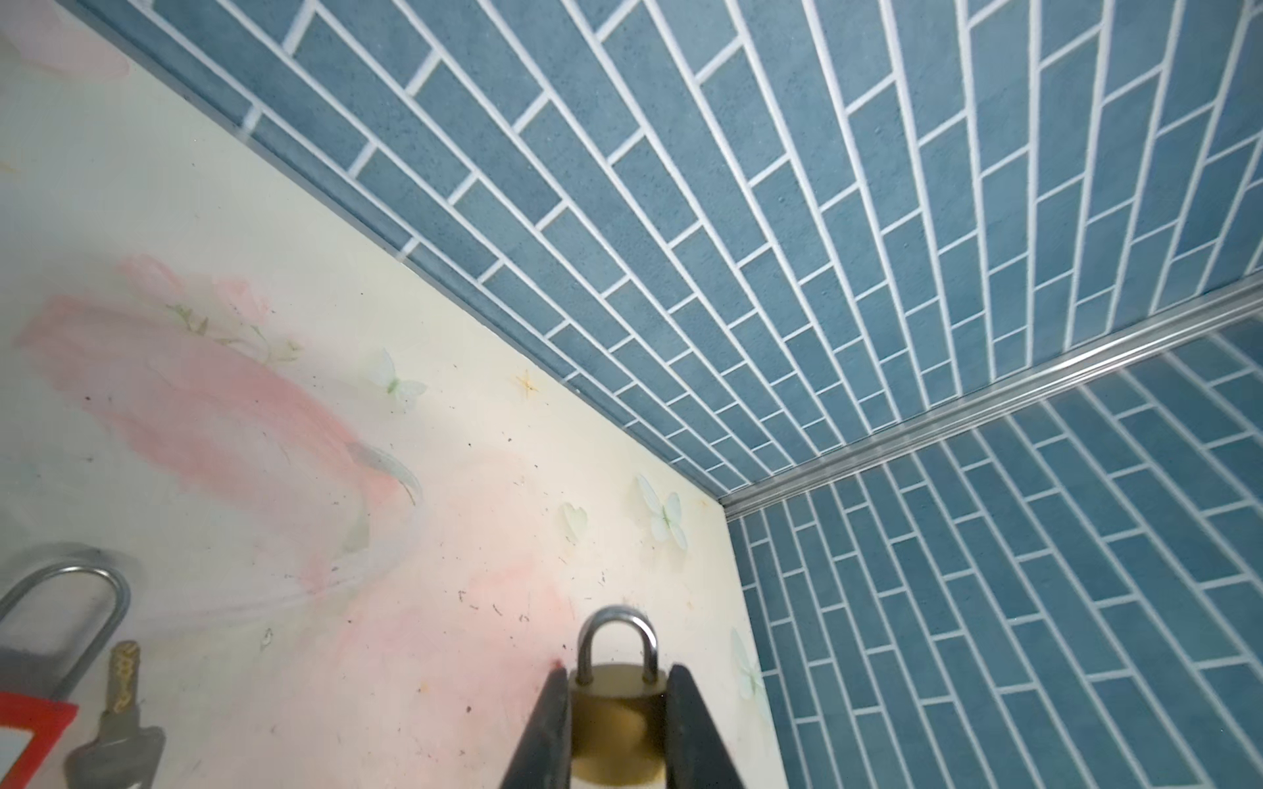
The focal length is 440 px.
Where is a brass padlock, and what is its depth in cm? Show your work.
Location: (616, 692)
Endpoints: (570, 695), (665, 695)
Span in pixels = 665 - 570 = 95 px
Physical span ≈ 1.8 cm
Distance = focal length * physical span / span in pixels = 440 * 1.8 / 95 = 8.3 cm
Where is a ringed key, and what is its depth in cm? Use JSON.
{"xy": [125, 757], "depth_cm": 15.9}
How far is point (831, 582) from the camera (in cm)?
68.1
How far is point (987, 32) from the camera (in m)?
0.313
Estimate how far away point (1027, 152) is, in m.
0.379
